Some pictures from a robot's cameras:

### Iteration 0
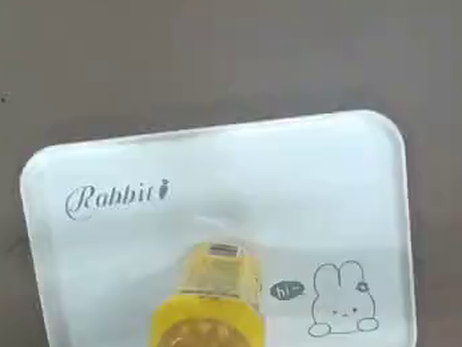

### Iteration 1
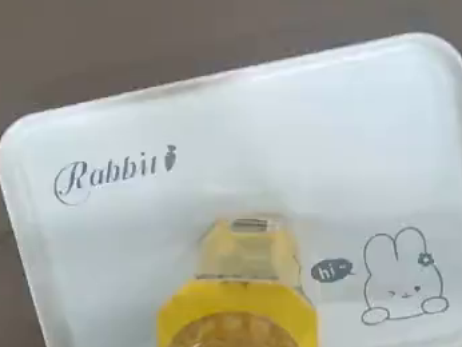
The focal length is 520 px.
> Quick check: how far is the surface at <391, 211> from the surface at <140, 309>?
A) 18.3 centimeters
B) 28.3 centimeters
A) 18.3 centimeters
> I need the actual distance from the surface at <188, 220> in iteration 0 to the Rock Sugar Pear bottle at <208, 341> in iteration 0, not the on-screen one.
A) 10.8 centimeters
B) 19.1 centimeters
B) 19.1 centimeters
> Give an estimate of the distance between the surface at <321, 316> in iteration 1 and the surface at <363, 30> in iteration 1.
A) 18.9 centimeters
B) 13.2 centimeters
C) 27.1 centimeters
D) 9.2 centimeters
A) 18.9 centimeters
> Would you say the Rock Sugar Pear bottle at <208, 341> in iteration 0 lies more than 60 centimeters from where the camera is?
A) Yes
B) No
B) No
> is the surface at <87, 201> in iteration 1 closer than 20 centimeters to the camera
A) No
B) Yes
A) No
